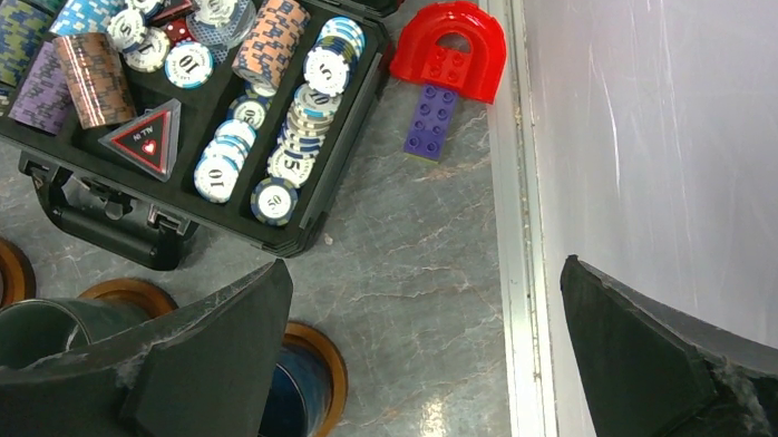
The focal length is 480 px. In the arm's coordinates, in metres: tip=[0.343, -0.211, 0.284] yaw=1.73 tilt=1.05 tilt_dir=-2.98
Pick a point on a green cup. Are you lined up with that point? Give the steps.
Green cup: pixel (44, 327)
Spot straight below the gripper: (429, 287)
Offset right in the picture ≈ -0.296 m
Offset up in the picture ≈ -0.033 m
Picture right, in the arm's axes = (cos(yaw), sin(yaw)) = (cos(1.73), sin(1.73)) = (-0.159, 0.987)
Picture up, in the arm's axes = (-sin(yaw), cos(yaw)) = (-0.987, -0.159)
Move = offset right * picture right + offset up * picture up = -0.296 * (-0.159, 0.987) + (-0.033) * (-0.987, -0.159) = (0.080, -0.287) m
New position = tip + move = (0.343, -0.211) + (0.080, -0.287) = (0.423, -0.498) m
Distance to move = sqrt(0.080^2 + (-0.287)^2) = 0.298 m
Lined up (within 0.02 m)? 0.298 >= 0.02, so no
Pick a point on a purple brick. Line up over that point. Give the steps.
Purple brick: pixel (427, 134)
Spot straight below the gripper: (429, 287)
Offset right in the picture ≈ -0.002 m
Offset up in the picture ≈ 0.132 m
Picture right, in the arm's axes = (cos(yaw), sin(yaw)) = (cos(1.73), sin(1.73)) = (-0.159, 0.987)
Picture up, in the arm's axes = (-sin(yaw), cos(yaw)) = (-0.987, -0.159)
Move = offset right * picture right + offset up * picture up = -0.002 * (-0.159, 0.987) + 0.132 * (-0.987, -0.159) = (-0.130, -0.023) m
New position = tip + move = (0.343, -0.211) + (-0.130, -0.023) = (0.213, -0.234) m
Distance to move = sqrt((-0.130)^2 + (-0.023)^2) = 0.132 m
Lined up before the move (within 0.02 m)? 0.132 >= 0.02, so no
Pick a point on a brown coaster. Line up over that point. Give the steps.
Brown coaster: pixel (302, 337)
Spot straight below the gripper: (429, 287)
Offset right in the picture ≈ -0.107 m
Offset up in the picture ≈ -0.042 m
Picture right, in the arm's axes = (cos(yaw), sin(yaw)) = (cos(1.73), sin(1.73)) = (-0.159, 0.987)
Picture up, in the arm's axes = (-sin(yaw), cos(yaw)) = (-0.987, -0.159)
Move = offset right * picture right + offset up * picture up = -0.107 * (-0.159, 0.987) + (-0.042) * (-0.987, -0.159) = (0.058, -0.099) m
New position = tip + move = (0.343, -0.211) + (0.058, -0.099) = (0.401, -0.310) m
Distance to move = sqrt(0.058^2 + (-0.099)^2) = 0.115 m
Lined up before the move (within 0.02 m)? 0.115 >= 0.02, so no
